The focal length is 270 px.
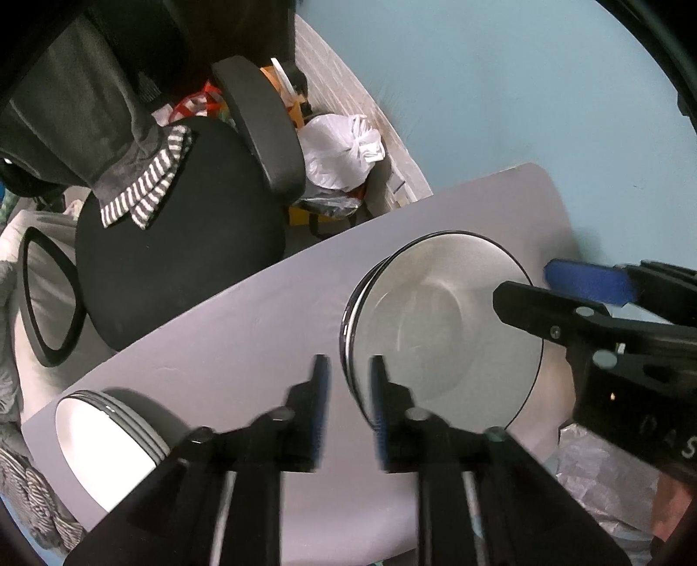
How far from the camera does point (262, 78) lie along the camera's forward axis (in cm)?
25.4

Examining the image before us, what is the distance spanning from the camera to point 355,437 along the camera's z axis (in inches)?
8.48

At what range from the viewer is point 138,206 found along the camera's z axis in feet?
1.22

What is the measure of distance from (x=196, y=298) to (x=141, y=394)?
0.25 meters

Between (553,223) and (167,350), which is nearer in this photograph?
(167,350)

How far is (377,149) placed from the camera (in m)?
0.53

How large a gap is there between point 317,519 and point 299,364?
0.622 ft

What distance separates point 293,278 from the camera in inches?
8.11

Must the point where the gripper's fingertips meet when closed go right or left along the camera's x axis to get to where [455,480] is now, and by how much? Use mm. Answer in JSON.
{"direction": "right", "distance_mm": 27}

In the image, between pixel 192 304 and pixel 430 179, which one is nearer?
pixel 192 304

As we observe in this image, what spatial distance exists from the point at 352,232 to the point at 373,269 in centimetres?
3.5

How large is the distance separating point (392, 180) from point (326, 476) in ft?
2.15

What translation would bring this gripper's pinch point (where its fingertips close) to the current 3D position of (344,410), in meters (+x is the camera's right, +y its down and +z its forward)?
(-0.002, 0.064, 0.083)

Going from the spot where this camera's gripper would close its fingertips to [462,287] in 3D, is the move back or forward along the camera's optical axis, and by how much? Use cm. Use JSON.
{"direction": "forward", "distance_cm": 4.4}

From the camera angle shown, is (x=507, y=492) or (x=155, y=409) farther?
(x=155, y=409)

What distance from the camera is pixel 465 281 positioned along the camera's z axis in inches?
6.69

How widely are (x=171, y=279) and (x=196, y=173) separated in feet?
0.66

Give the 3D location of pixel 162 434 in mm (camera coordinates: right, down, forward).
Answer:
(-182, 138, 190)

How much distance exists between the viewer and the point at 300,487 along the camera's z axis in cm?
21.0

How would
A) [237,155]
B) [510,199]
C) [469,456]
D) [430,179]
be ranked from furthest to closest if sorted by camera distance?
[430,179], [237,155], [510,199], [469,456]

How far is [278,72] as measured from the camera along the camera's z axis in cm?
47.5

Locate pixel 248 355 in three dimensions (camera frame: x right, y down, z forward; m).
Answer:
(-0.080, 0.050, 0.202)

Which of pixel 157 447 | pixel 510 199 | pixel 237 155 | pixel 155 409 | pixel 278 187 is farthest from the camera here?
pixel 237 155

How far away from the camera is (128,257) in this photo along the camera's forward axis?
0.38 meters

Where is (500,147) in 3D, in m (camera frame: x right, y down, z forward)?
(0.217, -0.208, 0.289)

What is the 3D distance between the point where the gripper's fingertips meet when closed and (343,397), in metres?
0.10

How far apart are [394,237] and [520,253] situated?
140 millimetres
